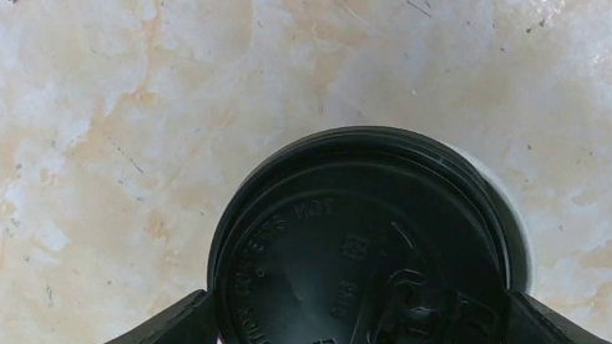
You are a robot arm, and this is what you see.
- lateral gap from the gripper to the black lid at pixel (369, 249): right by 0.3 centimetres
- the black lid at pixel (369, 249) depth along approach from the jaw tips: 0.9 centimetres
